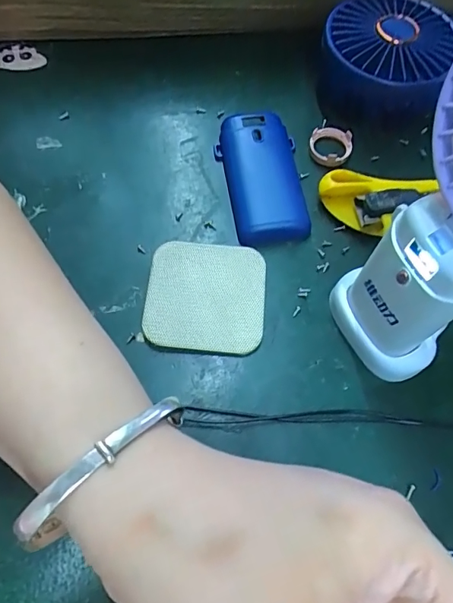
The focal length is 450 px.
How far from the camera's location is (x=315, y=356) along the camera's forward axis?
0.806 ft

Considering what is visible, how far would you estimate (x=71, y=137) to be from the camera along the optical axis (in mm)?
303

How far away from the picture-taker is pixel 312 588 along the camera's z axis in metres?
0.112

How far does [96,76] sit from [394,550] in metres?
0.338

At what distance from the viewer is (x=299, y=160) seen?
0.301m

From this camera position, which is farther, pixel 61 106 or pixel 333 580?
pixel 61 106

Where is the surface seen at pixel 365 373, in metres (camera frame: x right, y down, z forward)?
(0.075, 0.039, 0.244)

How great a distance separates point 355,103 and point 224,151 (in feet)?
0.293

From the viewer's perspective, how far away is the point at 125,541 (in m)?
0.118

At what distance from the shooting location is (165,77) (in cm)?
32.4

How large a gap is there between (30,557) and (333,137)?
0.953ft

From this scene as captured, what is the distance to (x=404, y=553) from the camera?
12.3 centimetres

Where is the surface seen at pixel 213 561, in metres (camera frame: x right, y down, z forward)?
(-0.003, 0.064, 0.112)

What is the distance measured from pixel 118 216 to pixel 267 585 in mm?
217

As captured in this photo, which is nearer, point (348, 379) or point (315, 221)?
point (348, 379)

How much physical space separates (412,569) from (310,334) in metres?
0.139

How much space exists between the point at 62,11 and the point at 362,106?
209 mm

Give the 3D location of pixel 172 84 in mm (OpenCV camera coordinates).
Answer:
(-38, -154, 322)

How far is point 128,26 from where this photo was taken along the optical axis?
0.325 meters

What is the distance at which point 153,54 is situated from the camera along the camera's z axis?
0.336 metres

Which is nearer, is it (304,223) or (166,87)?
(304,223)

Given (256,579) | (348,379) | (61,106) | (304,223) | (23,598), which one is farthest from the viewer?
(61,106)

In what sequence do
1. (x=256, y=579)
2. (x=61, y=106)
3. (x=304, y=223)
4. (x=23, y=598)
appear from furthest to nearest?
(x=61, y=106) → (x=304, y=223) → (x=23, y=598) → (x=256, y=579)
